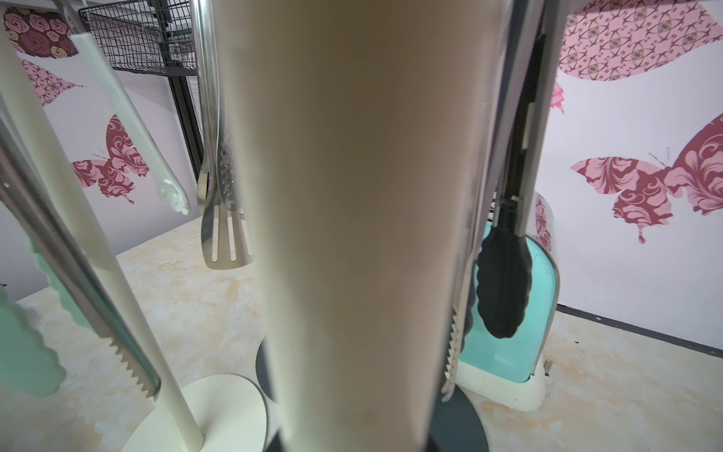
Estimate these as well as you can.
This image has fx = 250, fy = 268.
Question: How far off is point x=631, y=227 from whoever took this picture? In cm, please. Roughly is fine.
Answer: 37 centimeters.

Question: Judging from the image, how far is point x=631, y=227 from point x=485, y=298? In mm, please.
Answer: 359 millimeters.

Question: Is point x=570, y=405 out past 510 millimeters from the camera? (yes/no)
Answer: No.

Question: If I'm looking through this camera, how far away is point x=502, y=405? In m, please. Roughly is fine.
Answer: 0.28 meters.

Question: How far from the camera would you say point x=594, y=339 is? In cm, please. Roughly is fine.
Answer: 35 centimeters.

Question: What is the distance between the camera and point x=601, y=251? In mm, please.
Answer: 391 millimeters.

